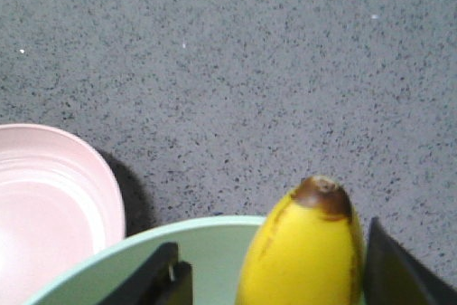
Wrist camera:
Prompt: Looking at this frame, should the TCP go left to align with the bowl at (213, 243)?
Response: yes

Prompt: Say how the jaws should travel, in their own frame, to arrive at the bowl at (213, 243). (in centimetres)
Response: left by 2.3, down by 2.2 and forward by 4.8

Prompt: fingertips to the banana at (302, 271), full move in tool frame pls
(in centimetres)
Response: right by 0.6, up by 0.1 and back by 0.0

